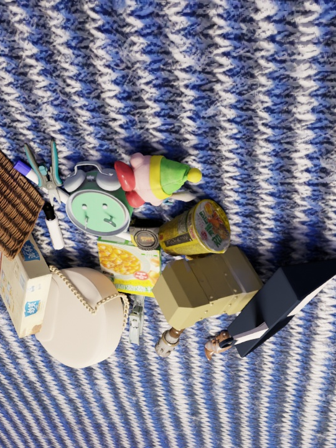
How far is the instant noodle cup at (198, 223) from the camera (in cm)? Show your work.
Endpoints: (158, 232), (230, 232)
Actual size: about 13.3 cm
Size in the image = 230 - 158 = 72 px
Focal length: about 570 px
Distance from the camera = focal length * actual size / size in the image = 570 * 13.3 / 72 = 105.3 cm
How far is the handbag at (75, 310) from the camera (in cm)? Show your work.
Endpoints: (81, 267), (81, 368)
Actual size: about 22.0 cm
Size in the image = 368 - 267 = 101 px
Distance from the camera = focal length * actual size / size in the image = 570 * 22.0 / 101 = 124.2 cm
